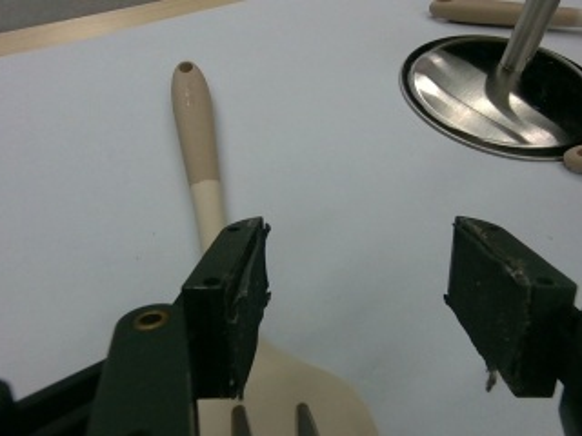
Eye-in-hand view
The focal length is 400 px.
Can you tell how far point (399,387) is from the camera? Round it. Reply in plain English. Point (399,387) lies at roughly 0.14 m from the camera.
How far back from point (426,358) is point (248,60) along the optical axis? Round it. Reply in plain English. With point (426,358) set to zero depth, point (248,60) sits at 0.13 m.
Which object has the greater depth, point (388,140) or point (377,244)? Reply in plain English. Of point (388,140) and point (377,244), the camera is farther from point (388,140).
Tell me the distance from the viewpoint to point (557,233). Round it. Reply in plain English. The depth of point (557,233) is 0.18 m.
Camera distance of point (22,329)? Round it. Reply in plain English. Judging by eye, point (22,329) is 0.16 m from the camera.
